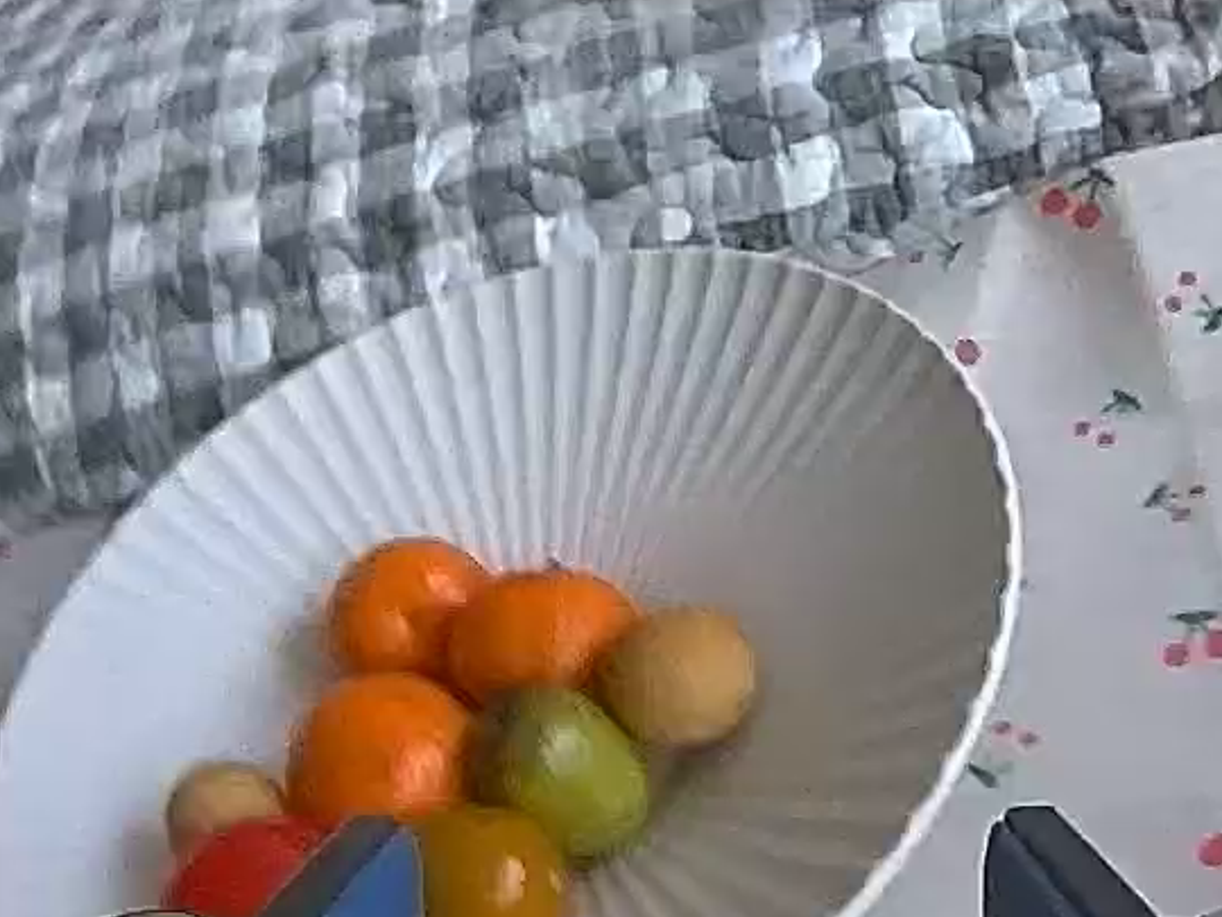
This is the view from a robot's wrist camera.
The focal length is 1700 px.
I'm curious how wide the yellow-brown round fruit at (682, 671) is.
Edge to edge, the yellow-brown round fruit at (682, 671) spans 2.7 centimeters.
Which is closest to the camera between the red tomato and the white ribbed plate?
Between the red tomato and the white ribbed plate, the one closer to the camera is the red tomato.
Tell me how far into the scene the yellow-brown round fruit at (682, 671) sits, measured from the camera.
The distance between the lens and the yellow-brown round fruit at (682, 671) is 29.1 centimeters.
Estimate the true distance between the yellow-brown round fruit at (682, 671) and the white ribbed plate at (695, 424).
The 3D distance between the yellow-brown round fruit at (682, 671) and the white ribbed plate at (695, 424) comes to 7.2 centimeters.
